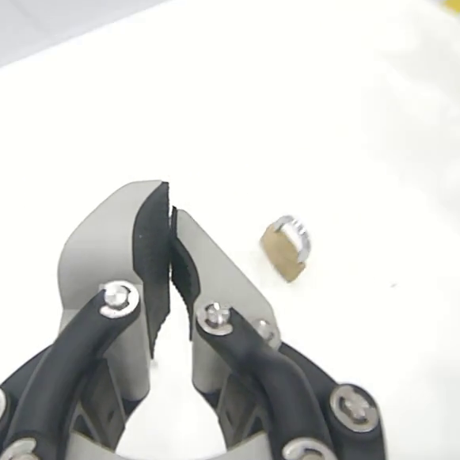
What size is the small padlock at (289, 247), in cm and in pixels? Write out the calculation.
True size ≈ 4.2 cm
Edge pixels: (272, 223), (304, 267)
Size in the image = √((304 - 272)² + (267 - 223)²) = 54 px
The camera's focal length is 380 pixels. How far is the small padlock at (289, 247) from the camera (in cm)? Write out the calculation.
Distance = focal length · true size / size in the image = 380 · 4.2 / 54 = 29.6 cm
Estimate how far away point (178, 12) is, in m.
0.49
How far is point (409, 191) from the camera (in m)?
0.38
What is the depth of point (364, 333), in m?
0.30
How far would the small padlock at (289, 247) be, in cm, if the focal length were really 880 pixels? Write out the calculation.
Distance = focal length · true size / size in the image = 880 · 4.2 / 54 = 68.4 cm
